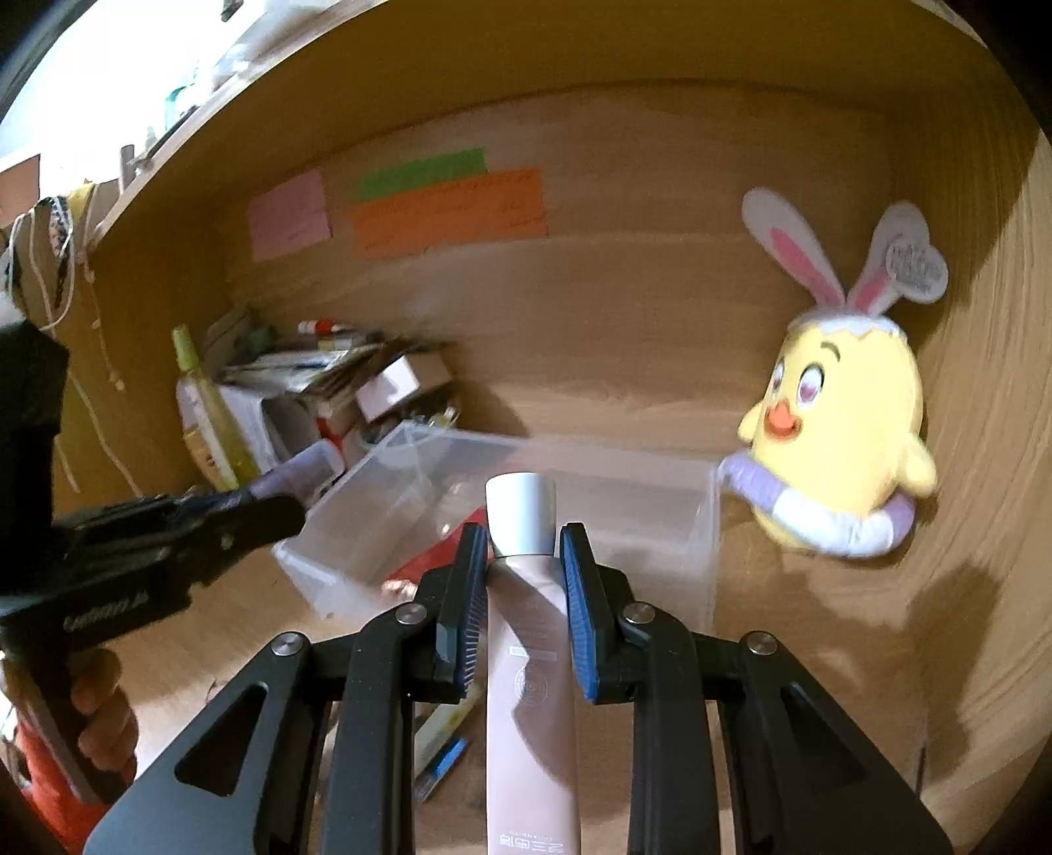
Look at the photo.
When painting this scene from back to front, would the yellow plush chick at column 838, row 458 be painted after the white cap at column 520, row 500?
no
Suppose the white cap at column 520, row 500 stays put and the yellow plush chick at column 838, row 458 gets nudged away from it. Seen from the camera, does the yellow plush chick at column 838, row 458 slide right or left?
right
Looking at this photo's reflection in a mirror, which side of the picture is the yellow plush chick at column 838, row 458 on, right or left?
left
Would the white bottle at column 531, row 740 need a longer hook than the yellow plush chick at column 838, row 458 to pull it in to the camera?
no
